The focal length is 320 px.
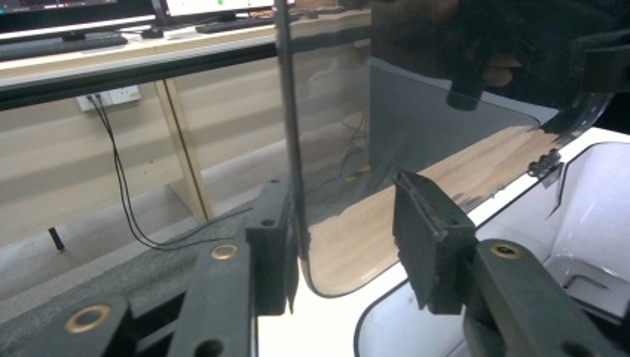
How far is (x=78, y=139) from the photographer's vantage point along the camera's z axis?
1.004 meters

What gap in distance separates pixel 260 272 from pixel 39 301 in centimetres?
149.4

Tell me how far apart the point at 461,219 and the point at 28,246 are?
1.843 metres

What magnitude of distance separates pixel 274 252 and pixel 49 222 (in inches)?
51.62

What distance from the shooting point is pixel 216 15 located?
1.410 metres

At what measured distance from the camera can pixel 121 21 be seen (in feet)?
4.085

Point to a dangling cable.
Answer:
(121,185)

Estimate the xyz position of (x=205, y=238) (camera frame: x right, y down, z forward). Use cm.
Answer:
(-46.1, 25.0, 135.0)

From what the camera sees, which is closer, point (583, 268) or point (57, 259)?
point (583, 268)

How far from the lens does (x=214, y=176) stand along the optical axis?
64.82 inches

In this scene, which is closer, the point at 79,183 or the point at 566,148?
the point at 566,148

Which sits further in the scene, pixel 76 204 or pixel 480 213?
pixel 76 204

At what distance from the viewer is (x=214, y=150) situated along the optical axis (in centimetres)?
134.8

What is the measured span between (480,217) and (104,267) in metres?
1.457

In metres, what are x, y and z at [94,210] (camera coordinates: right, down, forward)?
(-0.772, 0.109, 1.117)

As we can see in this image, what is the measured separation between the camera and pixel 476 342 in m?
0.067

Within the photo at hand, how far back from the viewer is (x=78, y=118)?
0.983 m

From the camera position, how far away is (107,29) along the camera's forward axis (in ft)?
4.045
